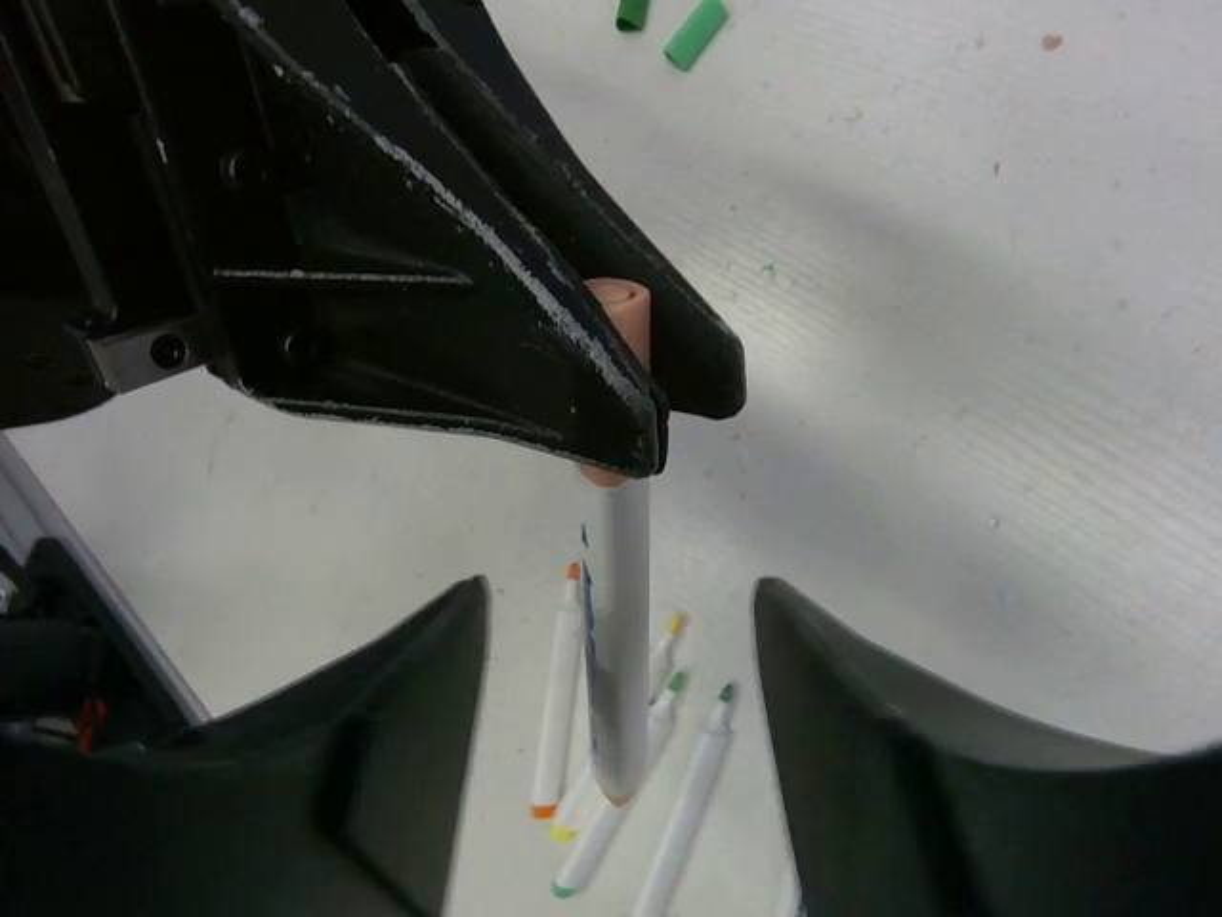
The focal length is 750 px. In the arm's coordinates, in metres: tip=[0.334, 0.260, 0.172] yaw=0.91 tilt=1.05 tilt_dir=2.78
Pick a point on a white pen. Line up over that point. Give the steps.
White pen: pixel (690, 791)
Where the gripper would land: (812, 553)
Offset right in the picture ≈ -0.051 m
Offset up in the picture ≈ -0.097 m
Picture right, in the arm's axes = (cos(yaw), sin(yaw)) = (cos(0.91), sin(0.91)) = (0.614, 0.790)
Picture up, in the arm's axes = (-sin(yaw), cos(yaw)) = (-0.790, 0.614)
Move = offset right × picture right + offset up × picture up = -0.051 × (0.614, 0.790) + (-0.097) × (-0.790, 0.614) = (0.045, -0.100) m
Goal = tip + move = (0.334, 0.260) + (0.045, -0.100) = (0.379, 0.160) m
Distance to move = √(0.045² + (-0.100)²) = 0.110 m
Lined up to begin with (within 0.02 m)? 0.110 ≥ 0.02, so no
